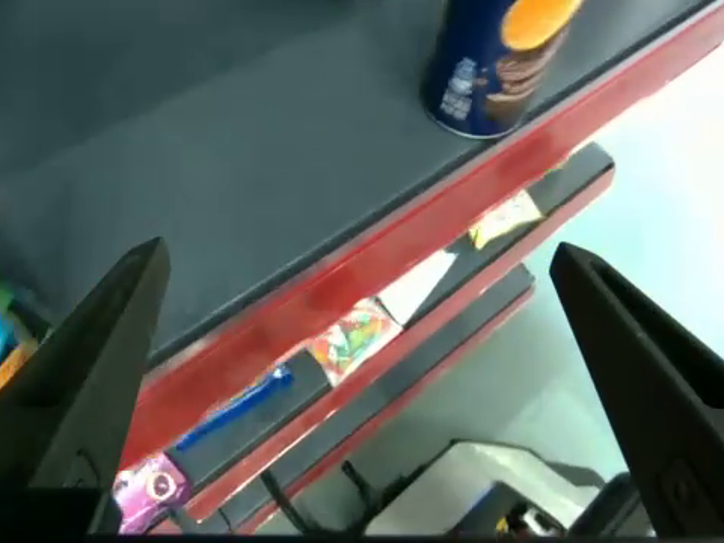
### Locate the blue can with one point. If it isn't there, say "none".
x=500, y=61

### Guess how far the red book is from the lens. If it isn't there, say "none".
none

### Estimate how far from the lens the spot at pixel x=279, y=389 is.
roughly 63.8 cm

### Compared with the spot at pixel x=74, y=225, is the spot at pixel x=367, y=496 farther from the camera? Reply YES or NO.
YES

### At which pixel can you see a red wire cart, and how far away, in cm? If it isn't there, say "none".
none

